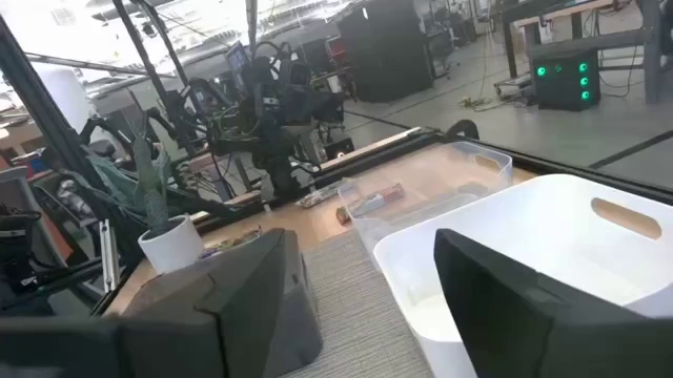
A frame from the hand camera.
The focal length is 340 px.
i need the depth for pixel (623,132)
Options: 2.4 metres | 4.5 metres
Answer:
2.4 metres
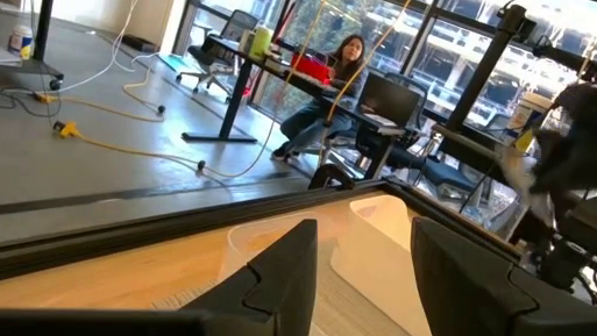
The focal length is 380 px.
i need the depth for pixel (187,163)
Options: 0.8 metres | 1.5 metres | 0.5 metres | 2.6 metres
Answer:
2.6 metres
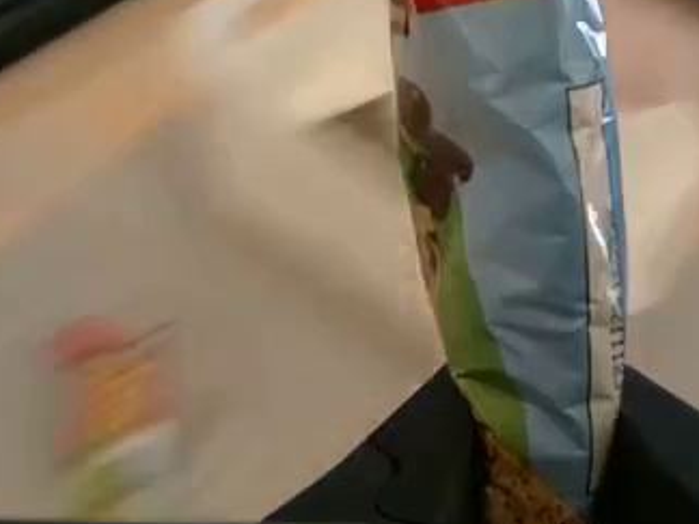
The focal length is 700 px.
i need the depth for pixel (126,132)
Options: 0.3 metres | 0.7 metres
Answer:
0.3 metres
